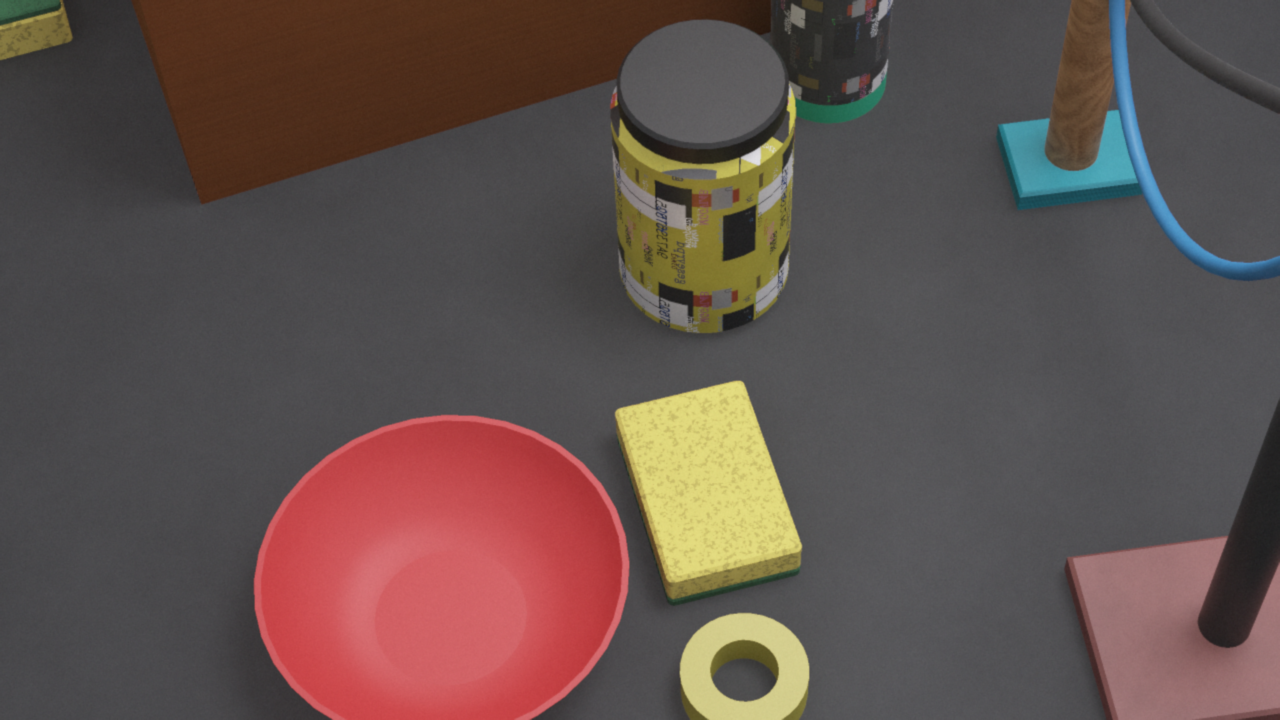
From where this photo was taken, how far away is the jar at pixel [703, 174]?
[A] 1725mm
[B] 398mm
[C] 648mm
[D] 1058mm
[D]
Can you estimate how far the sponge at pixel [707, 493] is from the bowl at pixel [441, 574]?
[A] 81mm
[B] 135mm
[B]
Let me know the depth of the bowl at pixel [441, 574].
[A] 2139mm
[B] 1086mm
[B]
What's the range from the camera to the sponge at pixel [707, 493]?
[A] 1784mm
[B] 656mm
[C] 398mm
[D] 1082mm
[D]
